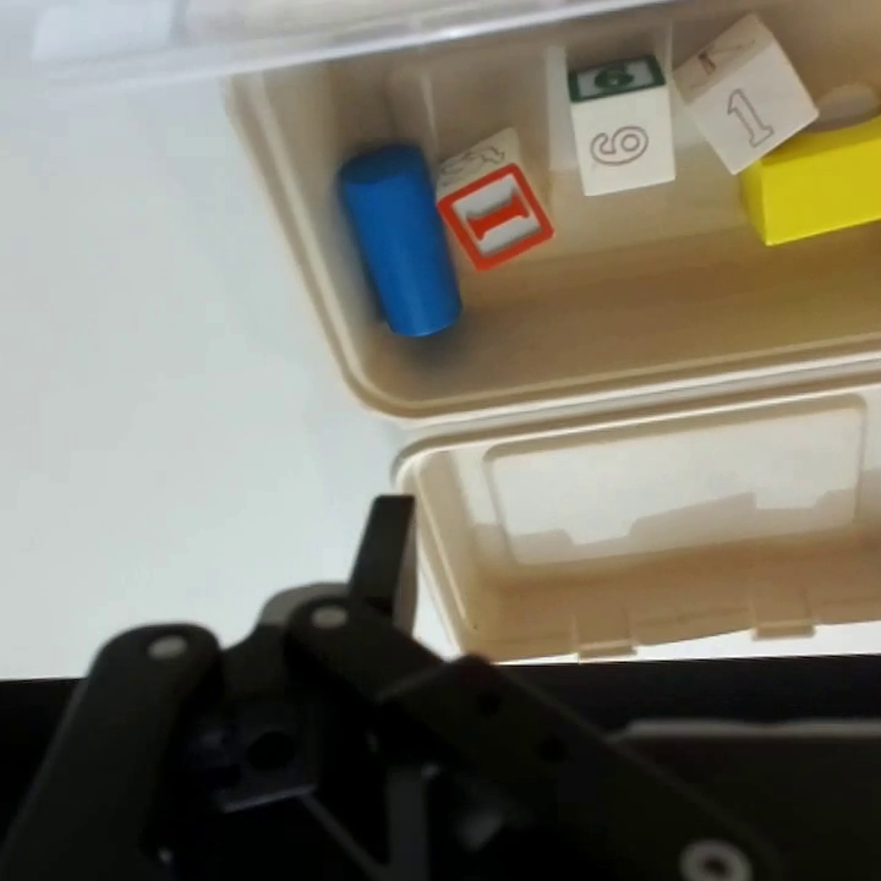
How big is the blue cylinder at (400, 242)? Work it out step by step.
Physical span ≈ 6.4 cm
Edge pixels: (375, 149), (425, 335)
Span in the image = √((425 − 375)² + (335 − 149)²) = 193 px
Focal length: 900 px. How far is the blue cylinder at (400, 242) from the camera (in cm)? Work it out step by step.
Depth = focal length × physical span ÷ span in the image = 900 × 6.4 ÷ 193 = 29.8 cm
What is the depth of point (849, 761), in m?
0.094
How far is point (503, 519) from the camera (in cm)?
41.6
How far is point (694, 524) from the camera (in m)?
0.416
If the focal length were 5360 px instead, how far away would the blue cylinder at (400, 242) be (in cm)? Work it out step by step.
Depth = focal length × physical span ÷ span in the image = 5360 × 6.4 ÷ 193 = 177.7 cm
